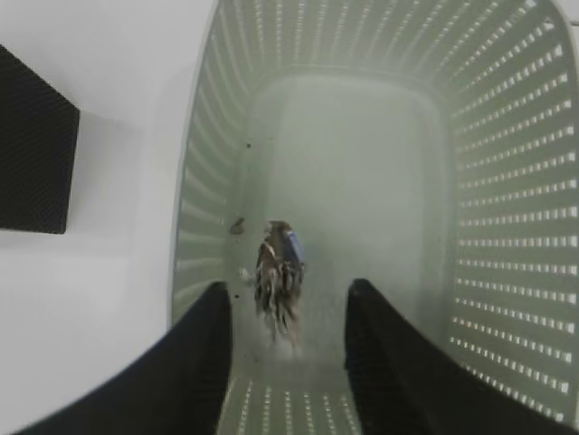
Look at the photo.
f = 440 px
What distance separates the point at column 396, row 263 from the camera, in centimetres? Approximately 25 centimetres.
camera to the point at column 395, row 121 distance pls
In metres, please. Approximately 0.27 metres.
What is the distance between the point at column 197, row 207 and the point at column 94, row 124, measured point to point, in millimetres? Approximately 110 millimetres.
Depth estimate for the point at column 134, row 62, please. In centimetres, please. Approximately 26 centimetres.
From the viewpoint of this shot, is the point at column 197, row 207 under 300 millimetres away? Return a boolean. True
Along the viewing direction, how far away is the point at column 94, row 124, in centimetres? Approximately 25 centimetres.
